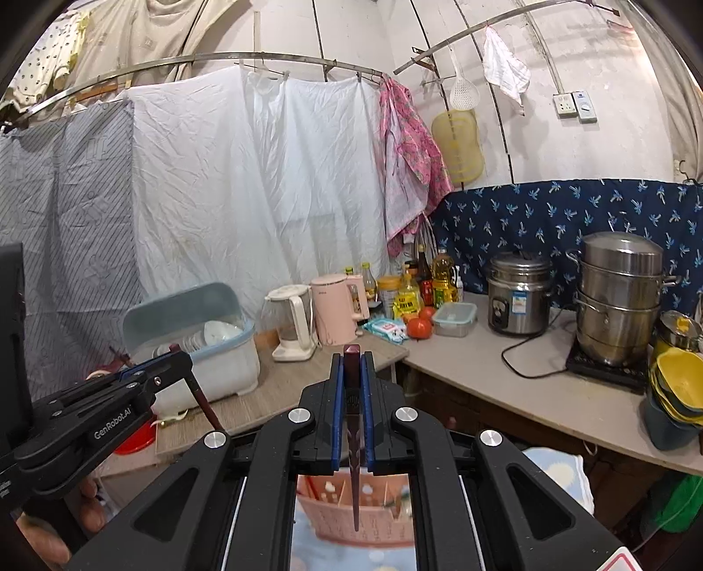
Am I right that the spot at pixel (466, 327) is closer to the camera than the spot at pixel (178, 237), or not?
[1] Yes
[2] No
[2]
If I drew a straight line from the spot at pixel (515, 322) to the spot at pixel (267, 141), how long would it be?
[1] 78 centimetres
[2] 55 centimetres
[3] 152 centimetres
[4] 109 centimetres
[4]
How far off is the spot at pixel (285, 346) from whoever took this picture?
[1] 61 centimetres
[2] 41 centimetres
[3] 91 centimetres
[3]
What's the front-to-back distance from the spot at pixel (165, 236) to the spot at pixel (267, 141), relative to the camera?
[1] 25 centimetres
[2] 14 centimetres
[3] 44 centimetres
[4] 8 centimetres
[2]
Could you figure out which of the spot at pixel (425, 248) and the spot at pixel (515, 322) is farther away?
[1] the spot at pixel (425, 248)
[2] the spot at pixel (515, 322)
[1]
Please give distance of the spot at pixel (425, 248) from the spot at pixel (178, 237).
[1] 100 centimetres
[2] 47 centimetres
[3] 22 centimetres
[1]
